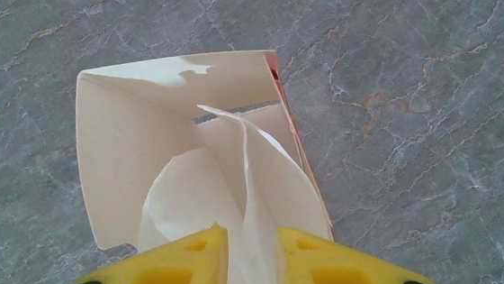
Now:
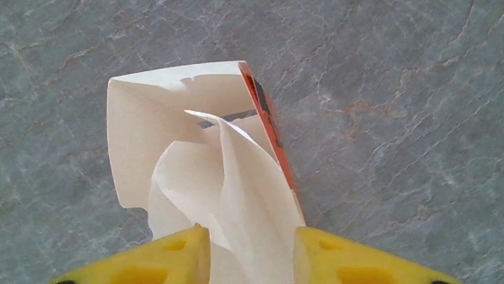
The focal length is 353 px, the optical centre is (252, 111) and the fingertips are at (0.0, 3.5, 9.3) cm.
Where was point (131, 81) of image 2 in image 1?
[109, 75]
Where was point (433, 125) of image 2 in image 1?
[459, 121]
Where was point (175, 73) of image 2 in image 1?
[172, 65]
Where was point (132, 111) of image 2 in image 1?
[110, 111]
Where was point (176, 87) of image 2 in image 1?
[172, 81]
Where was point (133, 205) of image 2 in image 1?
[113, 243]
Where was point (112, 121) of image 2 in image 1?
[83, 123]
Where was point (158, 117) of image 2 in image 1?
[146, 117]
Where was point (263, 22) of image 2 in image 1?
out of view
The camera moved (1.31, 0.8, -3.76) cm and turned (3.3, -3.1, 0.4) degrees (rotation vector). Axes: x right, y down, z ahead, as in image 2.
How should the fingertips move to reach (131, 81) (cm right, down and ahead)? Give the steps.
In image 1: (109, 75)
Lens distortion: small
Corrected for the turn = (109, 75) rotated by (-3.3, 3.1, -0.4) degrees = (131, 97)
Disparity in y = 97 - 81 = 16 px
Pixels from centre = 97 - 111 = -14 px
Depth = (focal length × move down - pixels from centre × move ahead) / disparity = (353 × 0.8 - (-14) × (-3.76)) / 16 = (282.4 - 52.64) / 16 = 229.76 / 16 = 14.4 cm
Right of the camera = (x - centre x) × depth / focal length = (131 - 252) × 14.4 / 353 = -4.9 cm
Down from the camera = (y - centre y) × depth / focal length = (81 - 111) × 14.4 / 353 = -1.2 cm
Offset = (right, down, depth) - fingertips = (-4.9, -1.2, 14.4) - (0.0, 3.5, 9.3) = (-4.9, -4.7, 5.1) cm
Between the fingers? no
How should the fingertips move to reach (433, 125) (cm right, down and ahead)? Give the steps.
In image 1: (459, 121)
Lens distortion: small
Corrected for the turn = (459, 121) rotated by (-3.3, 3.1, -0.4) degrees = (486, 141)
Disparity in x = 486 - 433 = 53 px
Pixels from centre = 486 - 252 = 234 px
Depth = (focal length × move right - pixels from centre × move ahead) / disparity = (353 × 1.31 - 234 × (-3.76)) / 53 = (462.43 - (-879.84)) / 53 = 1342.27 / 53 = 25.3 cm
Right of the camera = (x - centre x) × depth / focal length = (433 - 252) × 25.3 / 353 = 13.0 cm
Down from the camera = (y - centre y) × depth / focal length = (125 - 111) × 25.3 / 353 = 1.0 cm
Offset = (right, down, depth) - fingertips = (13.0, 1.0, 25.3) - (0.0, 3.5, 9.3) = (13.0, -2.5, 16.0) cm
Between the fingers? no
